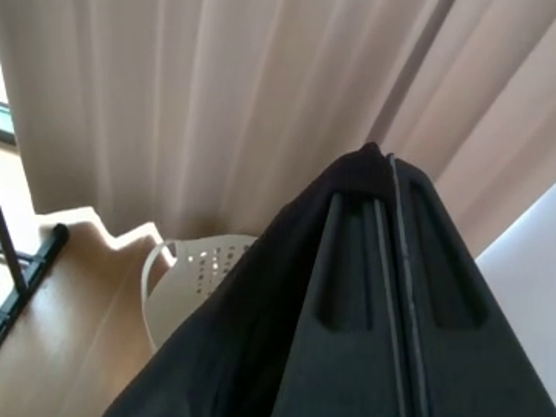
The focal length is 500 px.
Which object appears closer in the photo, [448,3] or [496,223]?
[448,3]

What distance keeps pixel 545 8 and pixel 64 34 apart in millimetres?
886

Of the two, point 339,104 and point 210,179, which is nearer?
point 339,104

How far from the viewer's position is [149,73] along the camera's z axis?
1075 mm

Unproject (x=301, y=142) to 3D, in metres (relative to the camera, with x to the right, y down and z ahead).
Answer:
(0.052, -0.133, 1.014)

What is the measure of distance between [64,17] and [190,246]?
517 millimetres

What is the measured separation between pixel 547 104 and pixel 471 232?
0.408 meters

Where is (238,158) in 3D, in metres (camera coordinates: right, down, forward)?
(-0.086, -0.117, 1.179)

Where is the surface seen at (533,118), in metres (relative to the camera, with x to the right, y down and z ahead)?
(0.472, -0.167, 0.865)

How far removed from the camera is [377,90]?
88.3 centimetres

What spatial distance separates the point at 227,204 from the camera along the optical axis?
51.41 inches

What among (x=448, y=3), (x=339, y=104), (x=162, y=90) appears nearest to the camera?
(x=448, y=3)

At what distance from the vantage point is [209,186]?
1.258m

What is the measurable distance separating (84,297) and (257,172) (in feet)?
1.995

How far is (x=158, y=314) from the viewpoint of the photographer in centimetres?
111.0

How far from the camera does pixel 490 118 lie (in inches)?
34.68

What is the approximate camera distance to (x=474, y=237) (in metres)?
1.162

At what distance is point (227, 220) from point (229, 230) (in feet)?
0.103

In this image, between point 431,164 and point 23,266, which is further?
point 23,266

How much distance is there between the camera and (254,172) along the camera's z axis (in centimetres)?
114.2

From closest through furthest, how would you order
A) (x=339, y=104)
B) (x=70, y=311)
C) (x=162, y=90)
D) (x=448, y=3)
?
(x=448, y=3) < (x=339, y=104) < (x=162, y=90) < (x=70, y=311)

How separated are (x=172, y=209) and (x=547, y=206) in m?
0.907

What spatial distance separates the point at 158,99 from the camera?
3.701ft
